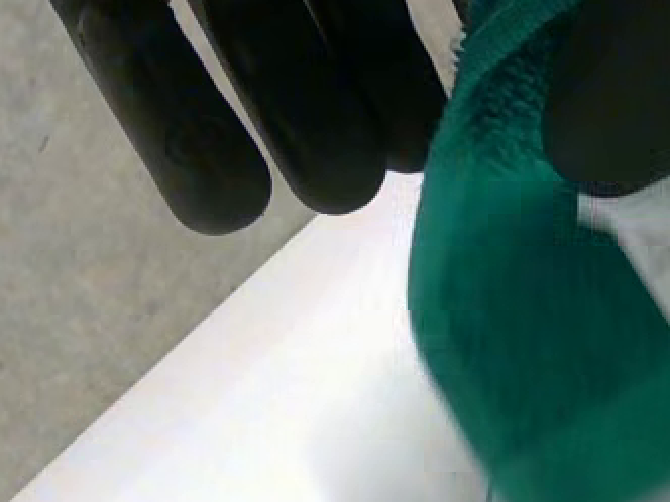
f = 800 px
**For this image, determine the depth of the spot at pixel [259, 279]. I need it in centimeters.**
53.0 cm

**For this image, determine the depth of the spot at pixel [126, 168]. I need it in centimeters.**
52.5 cm

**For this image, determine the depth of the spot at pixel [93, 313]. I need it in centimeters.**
53.3 cm

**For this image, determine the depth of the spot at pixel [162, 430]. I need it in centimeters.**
44.3 cm

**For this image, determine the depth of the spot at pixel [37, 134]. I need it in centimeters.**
50.9 cm

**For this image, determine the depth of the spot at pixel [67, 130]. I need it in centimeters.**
51.3 cm

